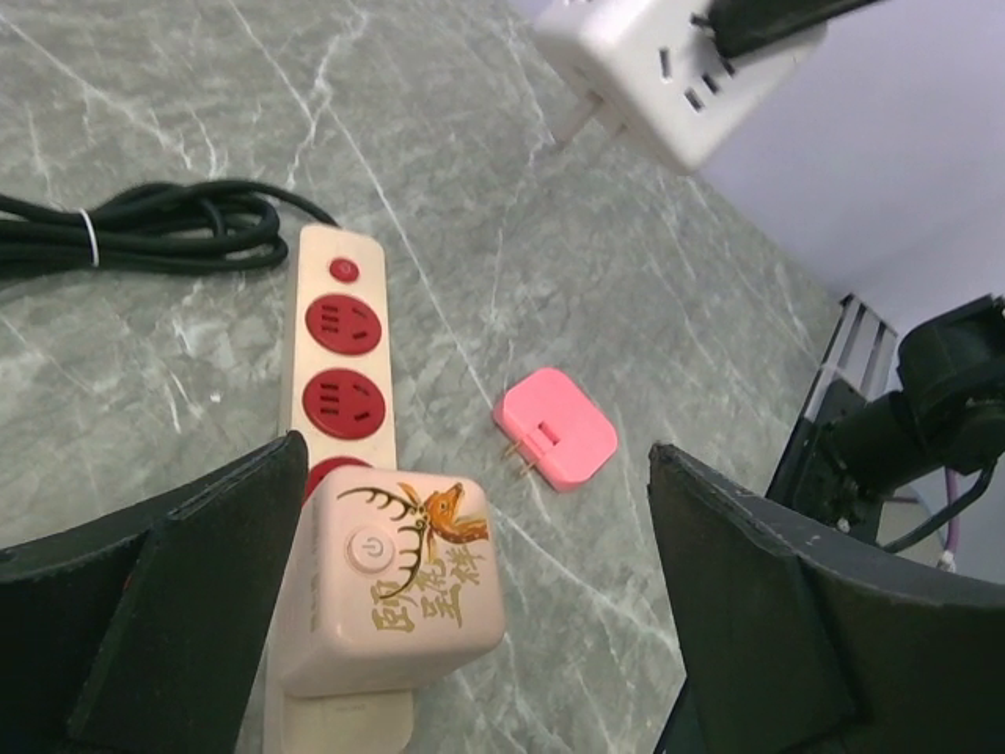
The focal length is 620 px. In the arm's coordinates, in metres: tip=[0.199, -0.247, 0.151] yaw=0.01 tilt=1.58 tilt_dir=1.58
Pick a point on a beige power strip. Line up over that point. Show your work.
Beige power strip: pixel (336, 376)
Spot straight below the gripper: (407, 535)
Error right in the image ≈ -0.024 m
Error up in the image ≈ 0.097 m
Image right, in the arm's axes = (cos(yaw), sin(yaw)) = (cos(0.01), sin(0.01)) = (1.000, 0.010)
Image up, in the arm's axes = (-sin(yaw), cos(yaw)) = (-0.010, 1.000)
Move = error right × image right + error up × image up = -0.024 × (1.000, 0.010) + 0.097 × (-0.010, 1.000) = (-0.025, 0.097) m
New position = tip + move = (0.199, -0.247) + (-0.025, 0.097) = (0.174, -0.150) m
Distance to move = √((-0.025)² + 0.097²) = 0.100 m
Already lined up (within 0.02 m)? 0.100 ≥ 0.02, so no
